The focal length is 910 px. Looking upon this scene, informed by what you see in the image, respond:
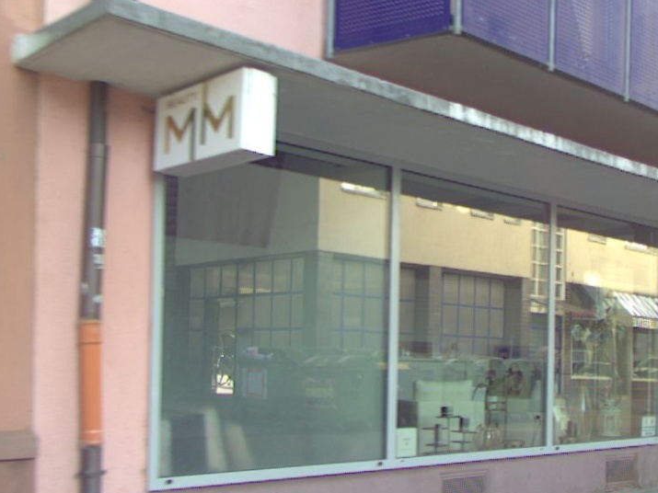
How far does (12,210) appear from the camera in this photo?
4654 mm

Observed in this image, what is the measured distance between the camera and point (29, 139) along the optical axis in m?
4.75

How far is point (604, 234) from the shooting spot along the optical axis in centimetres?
1003

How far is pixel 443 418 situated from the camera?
777 centimetres

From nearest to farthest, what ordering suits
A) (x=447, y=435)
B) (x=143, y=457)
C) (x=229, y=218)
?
(x=143, y=457) < (x=229, y=218) < (x=447, y=435)

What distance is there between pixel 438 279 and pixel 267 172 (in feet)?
20.7

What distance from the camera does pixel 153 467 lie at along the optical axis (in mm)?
5092

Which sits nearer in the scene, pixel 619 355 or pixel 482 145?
pixel 482 145

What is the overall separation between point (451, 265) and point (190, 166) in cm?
742

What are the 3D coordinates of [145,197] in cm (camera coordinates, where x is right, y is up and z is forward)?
(-106, 27, 524)

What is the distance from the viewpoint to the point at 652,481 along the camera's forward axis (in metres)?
8.98

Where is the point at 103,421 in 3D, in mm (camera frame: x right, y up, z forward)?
(-1252, -931, 4937)

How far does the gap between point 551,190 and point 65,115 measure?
4566mm

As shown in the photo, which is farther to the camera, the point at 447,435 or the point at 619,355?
the point at 619,355

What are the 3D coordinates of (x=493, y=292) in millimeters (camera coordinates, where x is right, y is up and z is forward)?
(2178, -615, 12313)

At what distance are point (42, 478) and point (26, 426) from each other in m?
0.28

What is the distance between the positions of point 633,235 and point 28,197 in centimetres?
802

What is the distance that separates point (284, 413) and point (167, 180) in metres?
1.63

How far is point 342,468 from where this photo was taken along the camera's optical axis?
6.06 metres

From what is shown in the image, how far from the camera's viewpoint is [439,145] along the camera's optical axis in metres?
6.54

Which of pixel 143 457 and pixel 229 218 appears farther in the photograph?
pixel 229 218

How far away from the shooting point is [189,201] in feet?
19.9

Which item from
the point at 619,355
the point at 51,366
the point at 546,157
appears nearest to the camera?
the point at 51,366
